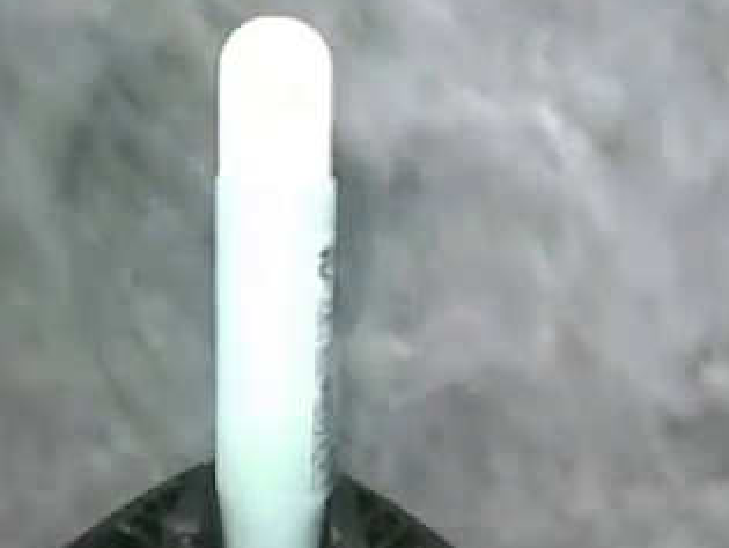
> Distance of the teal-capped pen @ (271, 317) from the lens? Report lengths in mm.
110 millimeters
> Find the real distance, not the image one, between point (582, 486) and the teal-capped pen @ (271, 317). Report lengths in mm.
43 millimeters
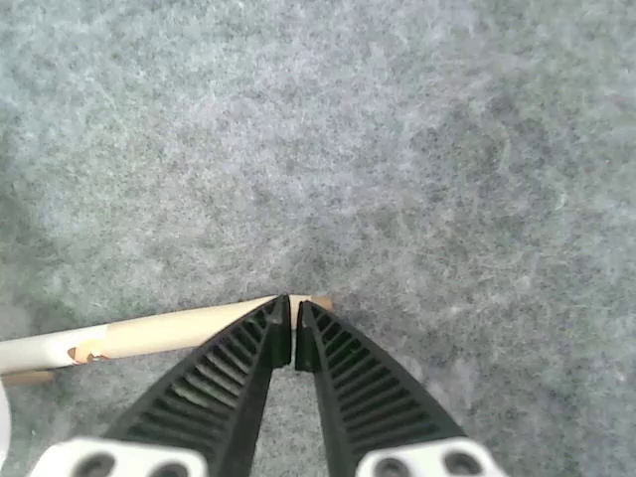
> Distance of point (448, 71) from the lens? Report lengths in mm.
147 millimeters
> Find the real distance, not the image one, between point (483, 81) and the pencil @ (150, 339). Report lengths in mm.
133 millimeters
